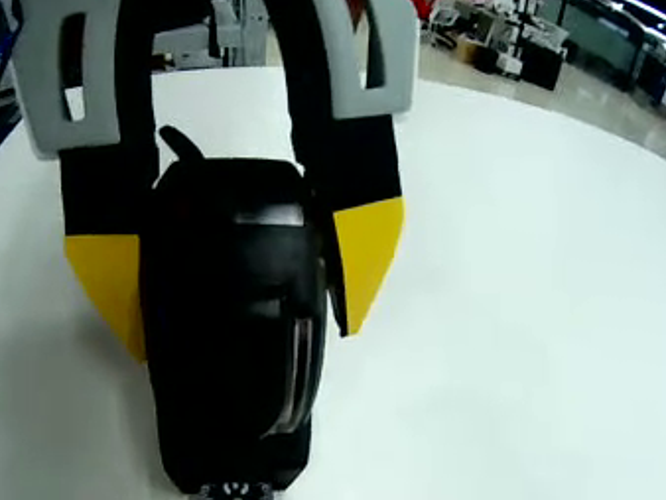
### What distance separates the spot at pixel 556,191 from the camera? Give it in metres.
Depth: 0.341 m.

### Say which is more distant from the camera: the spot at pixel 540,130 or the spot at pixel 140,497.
I'd go with the spot at pixel 540,130.

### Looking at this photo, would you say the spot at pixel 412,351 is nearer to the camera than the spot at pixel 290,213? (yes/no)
no

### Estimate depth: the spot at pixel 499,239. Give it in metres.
About 0.258 m from the camera.

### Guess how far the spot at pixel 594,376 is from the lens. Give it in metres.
It's about 0.187 m away.

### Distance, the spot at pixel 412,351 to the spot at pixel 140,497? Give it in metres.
Estimated: 0.125 m.

